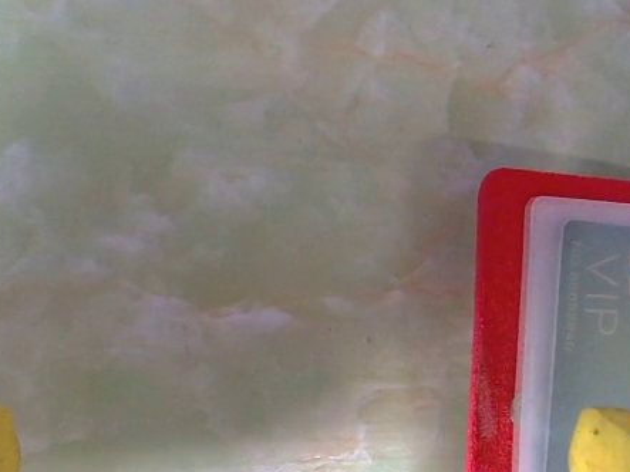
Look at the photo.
sideways and up-down TCP shift to the red card (cm)	5.4 to the right, then 1.1 up
gripper advance needed to reach the red card (cm)	6.0
